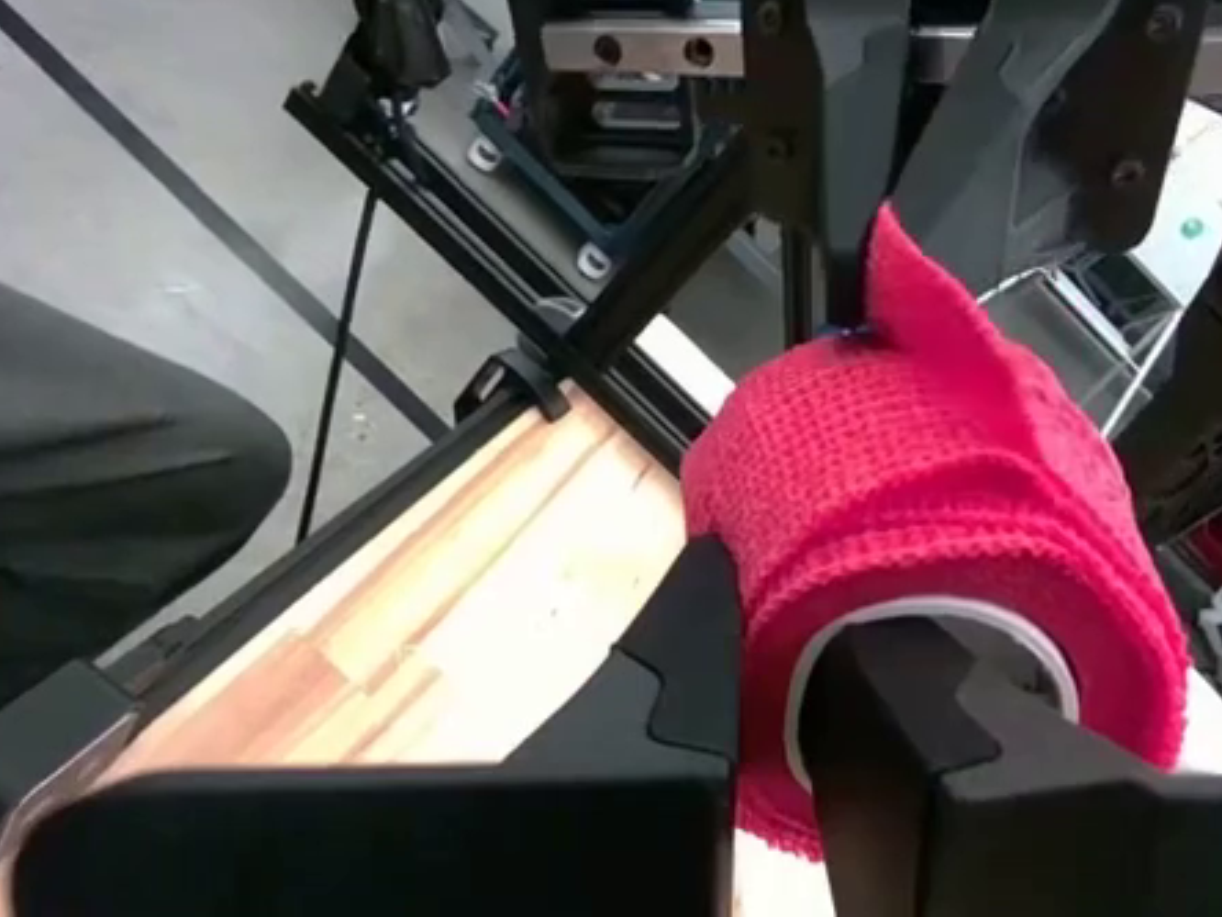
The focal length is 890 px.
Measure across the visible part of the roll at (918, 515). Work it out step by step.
Actual size: about 4.3 cm
Endpoints: (737, 562), (1116, 465)
Apparent size = sqrt((1116 - 737)^2 + (562 - 465)^2) = 391 px
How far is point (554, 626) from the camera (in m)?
0.488
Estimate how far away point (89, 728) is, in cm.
26.4
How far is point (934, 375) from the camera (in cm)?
9.9
